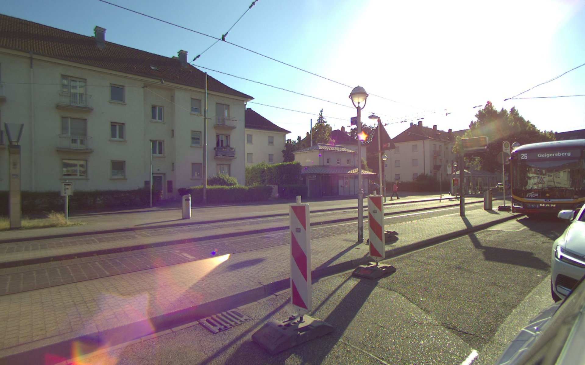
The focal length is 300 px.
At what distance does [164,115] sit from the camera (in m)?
26.6

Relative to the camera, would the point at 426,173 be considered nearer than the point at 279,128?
No

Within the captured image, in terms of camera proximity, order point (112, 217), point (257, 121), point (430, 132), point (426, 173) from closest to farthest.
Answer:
point (112, 217)
point (257, 121)
point (426, 173)
point (430, 132)

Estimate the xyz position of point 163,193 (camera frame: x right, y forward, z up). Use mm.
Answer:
(-11029, 26643, -1239)

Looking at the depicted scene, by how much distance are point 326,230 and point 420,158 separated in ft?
190

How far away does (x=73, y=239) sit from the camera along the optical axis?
919 cm

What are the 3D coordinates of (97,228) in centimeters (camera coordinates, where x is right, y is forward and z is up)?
(-667, 1055, -167)

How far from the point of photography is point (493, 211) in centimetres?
1433

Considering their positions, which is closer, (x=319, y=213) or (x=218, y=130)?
(x=319, y=213)

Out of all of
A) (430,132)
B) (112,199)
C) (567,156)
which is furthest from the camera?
(430,132)

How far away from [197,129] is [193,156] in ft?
8.04

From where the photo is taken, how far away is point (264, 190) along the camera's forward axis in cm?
2717

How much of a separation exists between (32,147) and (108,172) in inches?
186

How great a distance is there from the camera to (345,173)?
35.5 metres

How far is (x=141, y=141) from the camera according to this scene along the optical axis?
24.8 meters

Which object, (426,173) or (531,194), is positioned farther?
(426,173)

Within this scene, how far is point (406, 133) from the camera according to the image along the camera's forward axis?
215ft

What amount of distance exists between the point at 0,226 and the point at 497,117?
2319 inches

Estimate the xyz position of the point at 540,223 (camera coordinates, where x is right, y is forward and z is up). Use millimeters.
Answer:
(9250, 11128, -1559)

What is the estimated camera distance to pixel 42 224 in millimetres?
11192

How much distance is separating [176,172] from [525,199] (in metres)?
24.3

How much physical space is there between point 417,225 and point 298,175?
73.2 ft

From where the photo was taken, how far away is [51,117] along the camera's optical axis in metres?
20.9
